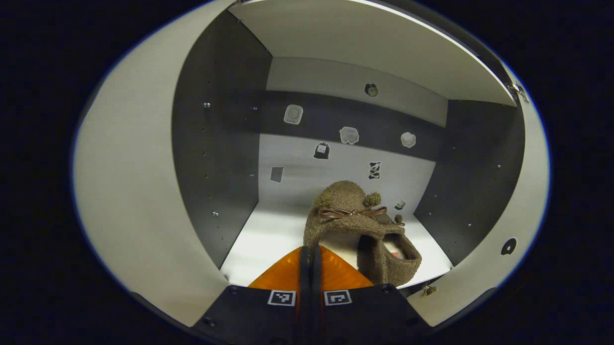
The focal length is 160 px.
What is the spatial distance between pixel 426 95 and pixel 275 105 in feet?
1.360

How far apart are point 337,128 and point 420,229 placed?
40.3 centimetres

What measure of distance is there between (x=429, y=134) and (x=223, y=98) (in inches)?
19.53

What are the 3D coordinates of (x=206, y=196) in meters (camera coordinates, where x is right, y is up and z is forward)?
(-0.132, -0.036, 0.178)

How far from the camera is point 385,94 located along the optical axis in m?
0.316

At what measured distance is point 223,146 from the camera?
0.208 meters

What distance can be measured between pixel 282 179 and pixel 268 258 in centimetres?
22.4

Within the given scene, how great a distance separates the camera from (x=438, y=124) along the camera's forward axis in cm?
33.4

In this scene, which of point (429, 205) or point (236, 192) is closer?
point (236, 192)

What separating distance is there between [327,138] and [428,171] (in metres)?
0.338

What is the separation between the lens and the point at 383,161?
0.385 m

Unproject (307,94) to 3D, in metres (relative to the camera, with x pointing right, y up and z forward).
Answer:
(-0.001, 0.203, 0.324)

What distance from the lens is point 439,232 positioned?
30.2 centimetres

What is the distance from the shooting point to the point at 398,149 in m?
0.371

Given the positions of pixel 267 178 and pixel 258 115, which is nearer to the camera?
pixel 258 115

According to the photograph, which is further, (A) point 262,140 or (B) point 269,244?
(A) point 262,140

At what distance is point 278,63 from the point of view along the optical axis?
29.2 centimetres

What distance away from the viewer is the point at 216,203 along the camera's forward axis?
0.204 metres

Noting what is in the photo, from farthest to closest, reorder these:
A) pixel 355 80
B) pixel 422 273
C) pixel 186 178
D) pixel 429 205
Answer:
1. pixel 429 205
2. pixel 355 80
3. pixel 422 273
4. pixel 186 178

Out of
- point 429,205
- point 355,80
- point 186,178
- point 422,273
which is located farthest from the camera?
point 429,205

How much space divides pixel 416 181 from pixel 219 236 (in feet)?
1.718

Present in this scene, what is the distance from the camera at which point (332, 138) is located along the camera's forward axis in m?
0.365

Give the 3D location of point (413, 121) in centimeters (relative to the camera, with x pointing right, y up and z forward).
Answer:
(28.3, 15.7, 33.9)
